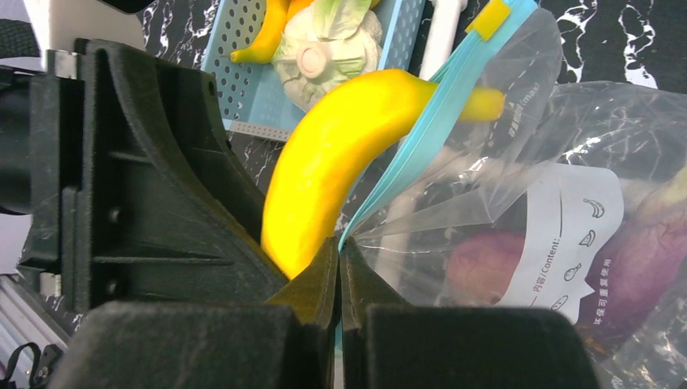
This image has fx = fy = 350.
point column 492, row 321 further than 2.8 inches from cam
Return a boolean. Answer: False
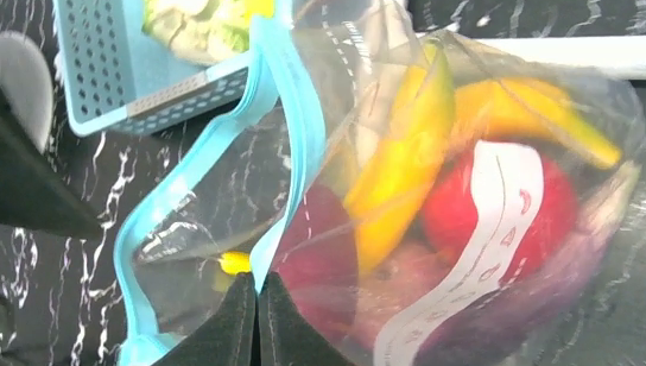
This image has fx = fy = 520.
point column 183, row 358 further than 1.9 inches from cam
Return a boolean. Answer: True
